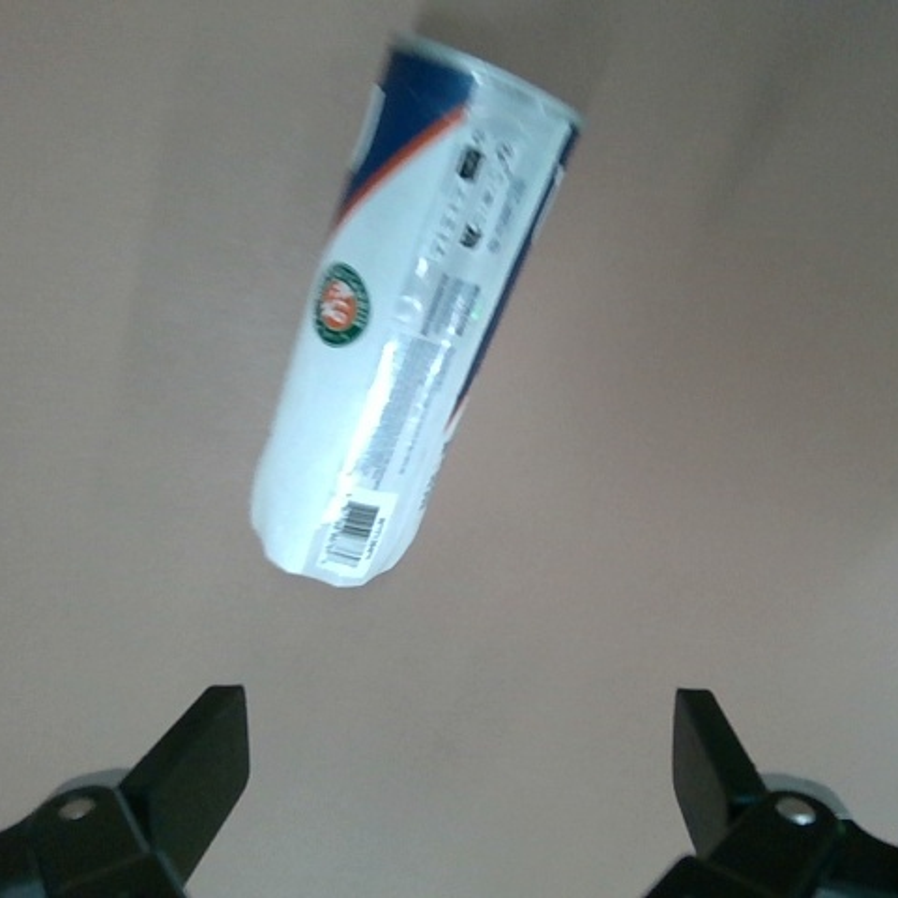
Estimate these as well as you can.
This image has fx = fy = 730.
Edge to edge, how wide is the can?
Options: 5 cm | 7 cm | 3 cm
7 cm
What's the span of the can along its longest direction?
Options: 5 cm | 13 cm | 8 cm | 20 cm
20 cm
